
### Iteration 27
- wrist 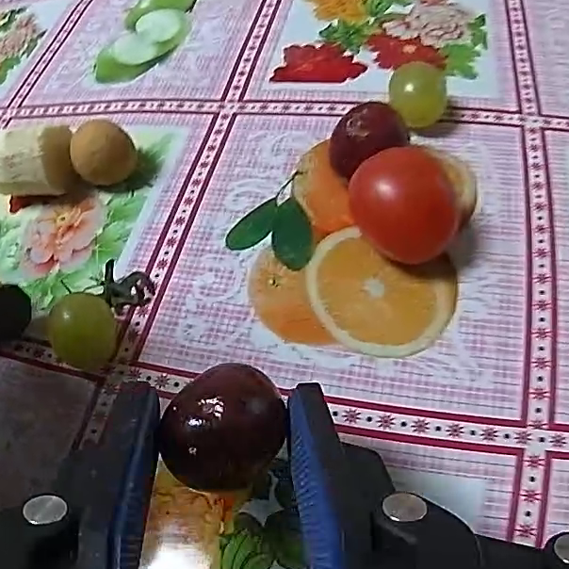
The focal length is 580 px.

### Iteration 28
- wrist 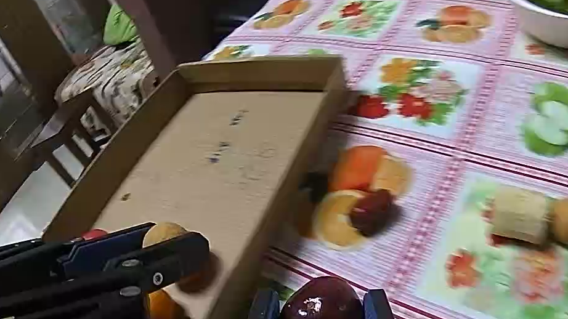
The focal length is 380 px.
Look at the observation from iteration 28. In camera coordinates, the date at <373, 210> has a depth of 22.5 centimeters.
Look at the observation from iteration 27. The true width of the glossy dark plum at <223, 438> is 2.4 centimeters.
